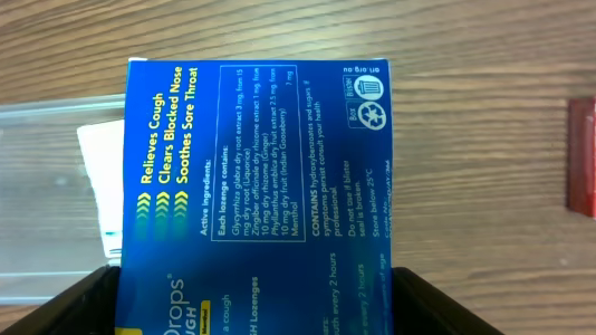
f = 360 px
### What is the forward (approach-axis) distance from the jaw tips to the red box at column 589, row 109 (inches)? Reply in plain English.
Ignoring sideways offset, the red box at column 589, row 109 is ahead of the fingertips along the approach axis by 6.9 in.

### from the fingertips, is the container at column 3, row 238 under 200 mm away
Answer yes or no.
no

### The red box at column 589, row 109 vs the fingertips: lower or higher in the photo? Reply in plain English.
The red box at column 589, row 109 is higher in the photo.

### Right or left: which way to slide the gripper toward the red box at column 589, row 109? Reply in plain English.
Relative to my fingers, the red box at column 589, row 109 is on my right.

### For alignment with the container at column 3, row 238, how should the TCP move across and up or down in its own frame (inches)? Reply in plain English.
Aligning the claw with the container at column 3, row 238 in the gripper's own frame takes 9.7 in left and 6.0 in down.

